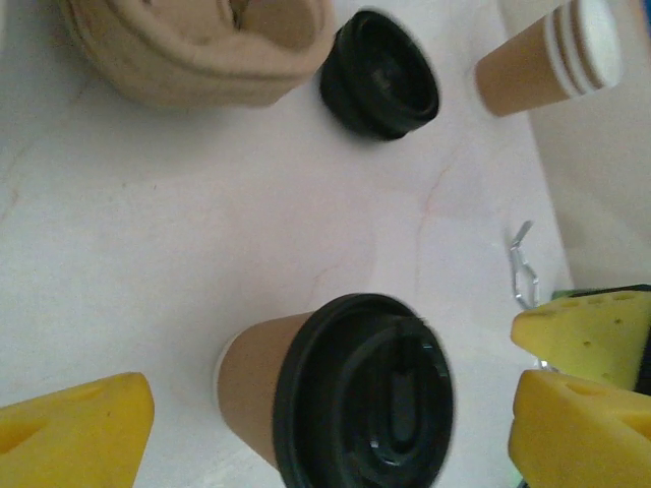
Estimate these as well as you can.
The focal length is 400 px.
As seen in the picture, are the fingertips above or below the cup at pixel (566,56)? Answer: below
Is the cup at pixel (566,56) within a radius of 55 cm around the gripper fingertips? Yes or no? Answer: yes
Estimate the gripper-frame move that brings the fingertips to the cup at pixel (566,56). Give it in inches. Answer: right by 8.1 in, up by 2.7 in and forward by 12.3 in
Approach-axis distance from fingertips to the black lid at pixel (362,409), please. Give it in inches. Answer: 1.3 in
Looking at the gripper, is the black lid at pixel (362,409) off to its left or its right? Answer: right
